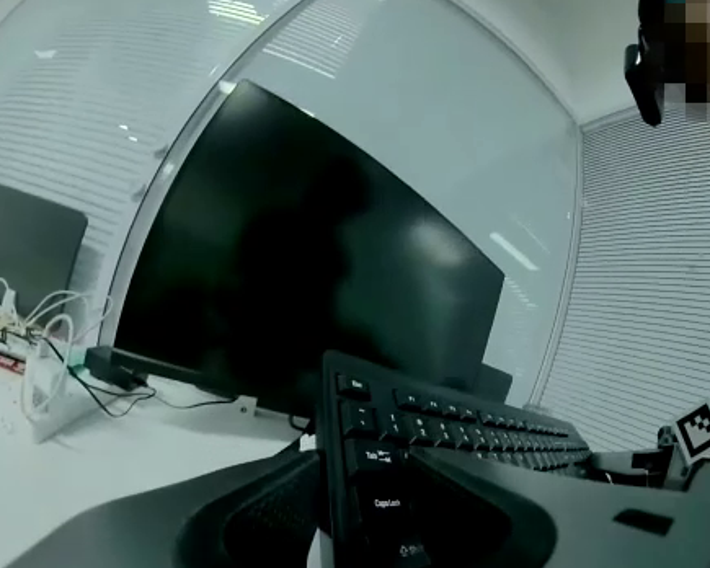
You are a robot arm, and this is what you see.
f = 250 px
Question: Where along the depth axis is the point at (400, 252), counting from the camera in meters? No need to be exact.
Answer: 0.38

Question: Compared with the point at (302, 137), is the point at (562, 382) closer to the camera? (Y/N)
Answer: N

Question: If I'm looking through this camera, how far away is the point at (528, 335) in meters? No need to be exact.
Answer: 0.72

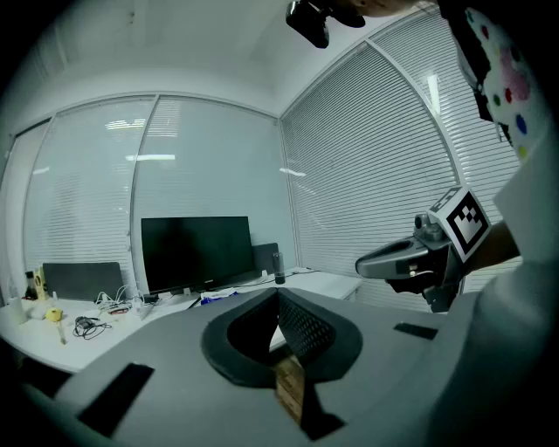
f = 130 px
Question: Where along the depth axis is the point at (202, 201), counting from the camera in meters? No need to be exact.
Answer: 0.85

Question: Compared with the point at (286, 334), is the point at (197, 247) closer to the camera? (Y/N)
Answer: N

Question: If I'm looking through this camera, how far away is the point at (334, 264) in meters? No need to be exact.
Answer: 0.89

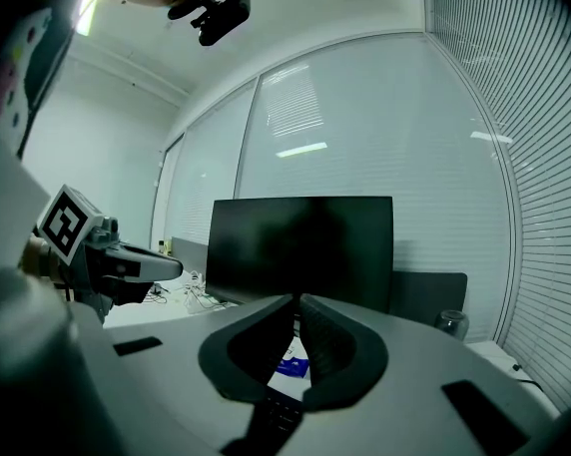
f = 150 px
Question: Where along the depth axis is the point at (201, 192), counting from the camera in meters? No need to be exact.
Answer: 1.16

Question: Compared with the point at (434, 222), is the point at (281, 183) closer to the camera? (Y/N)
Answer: N

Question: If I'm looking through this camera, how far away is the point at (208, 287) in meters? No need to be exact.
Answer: 0.54

